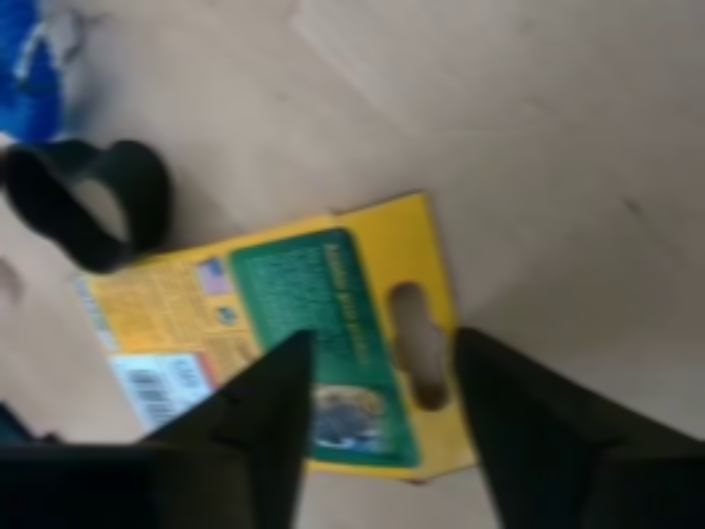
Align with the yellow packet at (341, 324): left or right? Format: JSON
{"answer": "left"}
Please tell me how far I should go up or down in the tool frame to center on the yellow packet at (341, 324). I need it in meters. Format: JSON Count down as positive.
{"down_m": -0.004}
